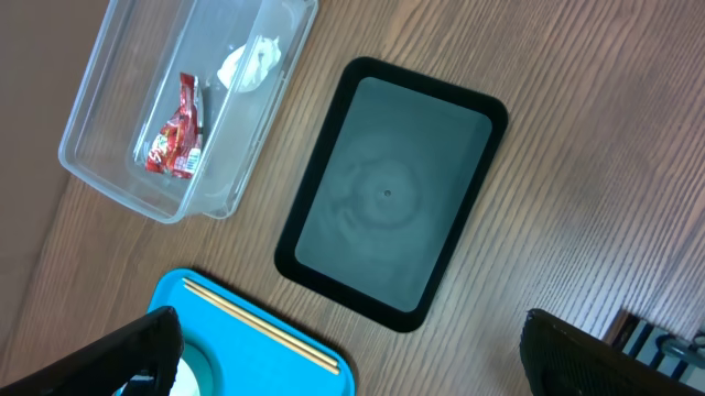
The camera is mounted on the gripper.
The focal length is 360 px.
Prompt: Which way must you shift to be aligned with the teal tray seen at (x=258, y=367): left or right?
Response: left

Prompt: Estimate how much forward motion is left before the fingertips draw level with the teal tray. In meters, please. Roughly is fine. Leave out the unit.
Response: 0.26

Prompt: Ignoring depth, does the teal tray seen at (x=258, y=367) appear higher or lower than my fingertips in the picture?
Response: lower

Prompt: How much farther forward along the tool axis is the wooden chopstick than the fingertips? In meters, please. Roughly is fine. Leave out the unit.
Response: 0.27

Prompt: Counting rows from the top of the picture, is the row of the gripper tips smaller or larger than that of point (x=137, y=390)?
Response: smaller

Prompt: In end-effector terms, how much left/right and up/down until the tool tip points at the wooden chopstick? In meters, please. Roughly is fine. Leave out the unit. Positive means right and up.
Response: -0.10, -0.28

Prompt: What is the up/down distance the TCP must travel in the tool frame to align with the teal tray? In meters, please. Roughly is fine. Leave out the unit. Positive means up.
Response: -0.33

